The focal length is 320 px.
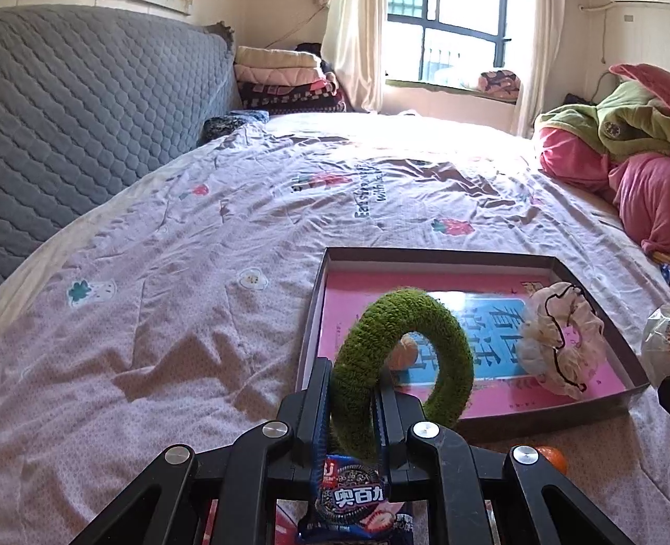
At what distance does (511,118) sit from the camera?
2.483 m

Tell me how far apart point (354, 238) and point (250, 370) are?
249 mm

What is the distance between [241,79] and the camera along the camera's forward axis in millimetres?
1575

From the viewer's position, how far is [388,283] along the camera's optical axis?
1.174 ft

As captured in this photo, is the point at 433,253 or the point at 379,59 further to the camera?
the point at 379,59

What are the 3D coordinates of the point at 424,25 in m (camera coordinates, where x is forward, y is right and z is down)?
(2.593, 0.895, -2.651)

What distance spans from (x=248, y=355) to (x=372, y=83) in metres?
2.608

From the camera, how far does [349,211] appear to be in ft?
1.675

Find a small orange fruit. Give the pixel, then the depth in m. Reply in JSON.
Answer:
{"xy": [406, 354], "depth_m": 0.239}

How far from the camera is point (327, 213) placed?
50.0cm

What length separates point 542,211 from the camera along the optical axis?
535 mm

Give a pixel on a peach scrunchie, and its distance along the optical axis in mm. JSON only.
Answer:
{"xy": [560, 339], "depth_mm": 214}

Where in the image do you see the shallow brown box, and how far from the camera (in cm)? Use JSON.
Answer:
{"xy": [589, 409], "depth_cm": 17.2}

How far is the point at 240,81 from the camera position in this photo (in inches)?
62.27

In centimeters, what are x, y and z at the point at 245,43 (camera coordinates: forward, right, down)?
(212.3, -77.2, -191.0)

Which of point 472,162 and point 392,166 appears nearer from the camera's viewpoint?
point 392,166

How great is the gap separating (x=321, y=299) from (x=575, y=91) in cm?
357.5

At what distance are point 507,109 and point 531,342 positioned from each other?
3.090m

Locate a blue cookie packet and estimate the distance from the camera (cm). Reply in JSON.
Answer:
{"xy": [357, 506], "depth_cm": 14.1}

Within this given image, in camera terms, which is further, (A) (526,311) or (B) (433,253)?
(B) (433,253)

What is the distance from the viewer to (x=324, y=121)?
4.265 ft
